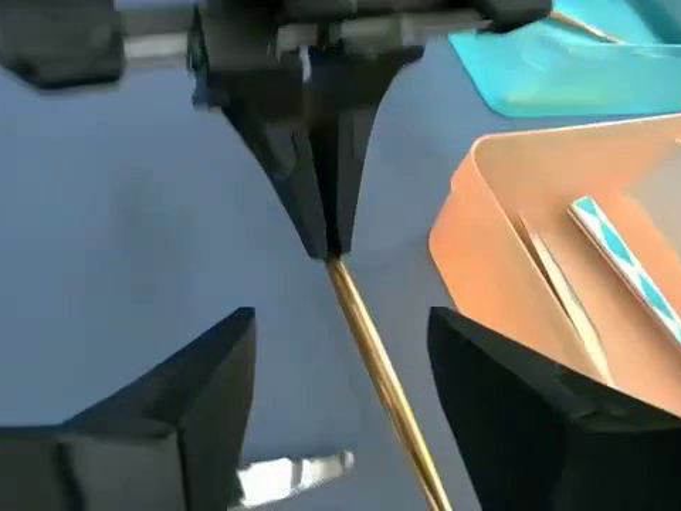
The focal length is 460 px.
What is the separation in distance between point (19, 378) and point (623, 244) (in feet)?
1.035

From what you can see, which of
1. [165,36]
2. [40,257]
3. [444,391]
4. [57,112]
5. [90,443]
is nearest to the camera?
[90,443]

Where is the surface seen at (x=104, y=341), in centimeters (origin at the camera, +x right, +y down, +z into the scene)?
(-10.1, 3.7, 18.9)

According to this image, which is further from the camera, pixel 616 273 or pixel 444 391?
pixel 616 273

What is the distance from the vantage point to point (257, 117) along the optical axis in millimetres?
150

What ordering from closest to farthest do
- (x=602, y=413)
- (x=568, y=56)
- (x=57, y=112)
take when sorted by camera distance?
(x=602, y=413) → (x=57, y=112) → (x=568, y=56)

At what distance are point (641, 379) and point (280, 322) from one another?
191 mm

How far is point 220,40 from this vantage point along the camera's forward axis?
0.133 m

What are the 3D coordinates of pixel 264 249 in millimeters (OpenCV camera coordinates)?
(-39, -3, 233)

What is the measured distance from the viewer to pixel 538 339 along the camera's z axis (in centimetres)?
18.3

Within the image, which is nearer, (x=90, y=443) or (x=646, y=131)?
(x=90, y=443)

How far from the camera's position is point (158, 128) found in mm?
256

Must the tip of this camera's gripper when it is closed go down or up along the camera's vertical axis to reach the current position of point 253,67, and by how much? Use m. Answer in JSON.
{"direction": "up", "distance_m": 0.075}

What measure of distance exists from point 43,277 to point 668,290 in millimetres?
342

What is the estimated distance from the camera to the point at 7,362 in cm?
17.5

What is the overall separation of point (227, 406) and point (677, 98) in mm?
444

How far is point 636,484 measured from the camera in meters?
0.053

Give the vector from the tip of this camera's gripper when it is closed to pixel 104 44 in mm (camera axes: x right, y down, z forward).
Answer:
(-67, -76, 10)

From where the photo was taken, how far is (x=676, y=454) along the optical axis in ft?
0.159

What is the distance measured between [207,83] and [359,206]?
0.437ft

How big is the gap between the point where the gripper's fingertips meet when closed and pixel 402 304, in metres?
0.130

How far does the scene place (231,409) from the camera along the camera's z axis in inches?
3.15

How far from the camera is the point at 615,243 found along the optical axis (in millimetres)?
279

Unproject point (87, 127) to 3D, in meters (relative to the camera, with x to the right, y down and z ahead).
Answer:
(-0.140, -0.071, 0.244)

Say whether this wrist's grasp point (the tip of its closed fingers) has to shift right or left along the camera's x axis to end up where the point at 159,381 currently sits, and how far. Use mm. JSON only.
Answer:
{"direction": "left", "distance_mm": 30}

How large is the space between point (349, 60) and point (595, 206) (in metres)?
0.203

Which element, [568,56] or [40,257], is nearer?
[40,257]
